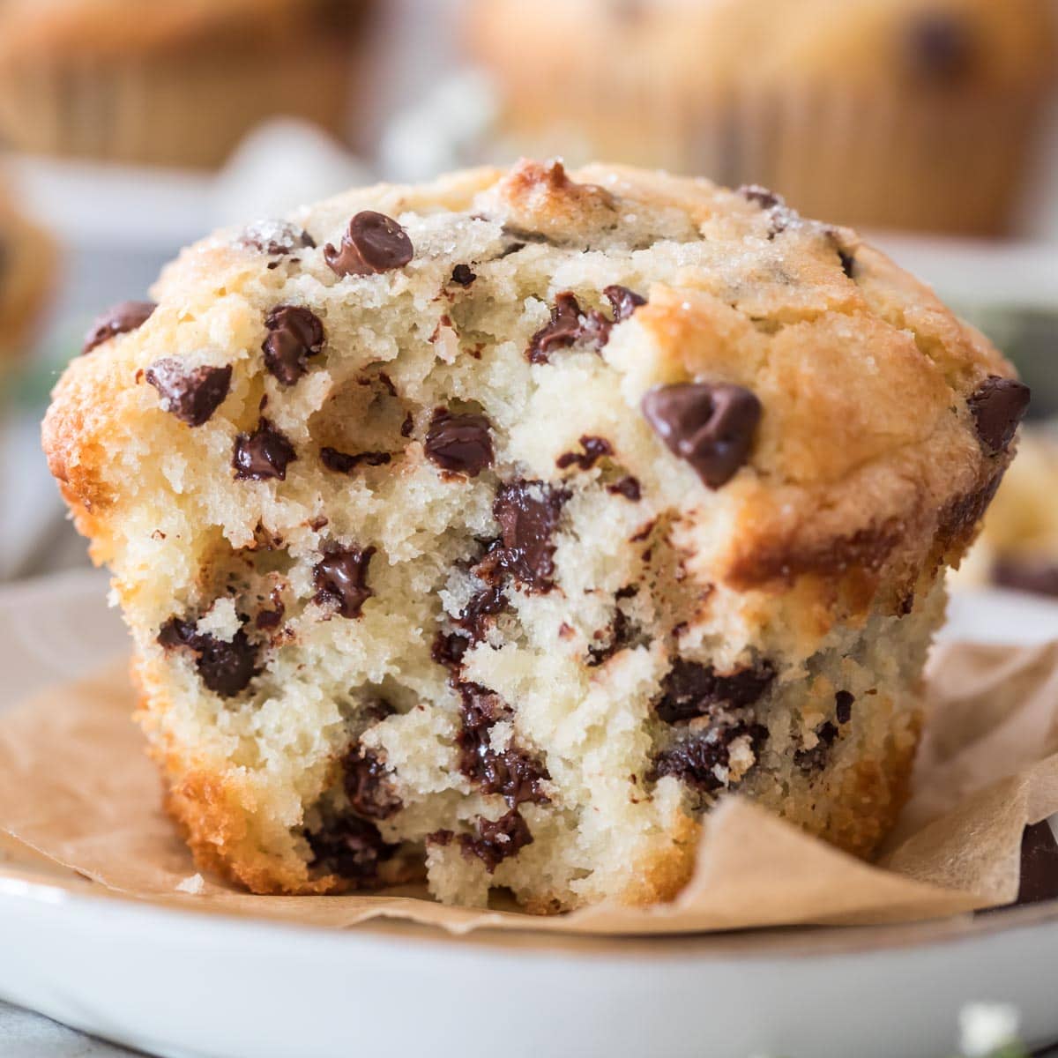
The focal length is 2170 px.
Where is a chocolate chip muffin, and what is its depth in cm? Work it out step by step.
Location: (532, 525)
Opposite edges: (102, 562), (999, 473)
Size in the image = sqrt((999 - 102)^2 + (562 - 473)^2) = 901 px
Real size: about 7.2 cm
Depth = focal length * real size / size in the image = 2170 * 7.2 / 901 = 17.3 cm
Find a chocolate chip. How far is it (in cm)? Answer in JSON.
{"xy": [704, 425], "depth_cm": 15.8}
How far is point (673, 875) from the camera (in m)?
0.17
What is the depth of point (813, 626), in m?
0.16
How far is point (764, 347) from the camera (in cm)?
16.4
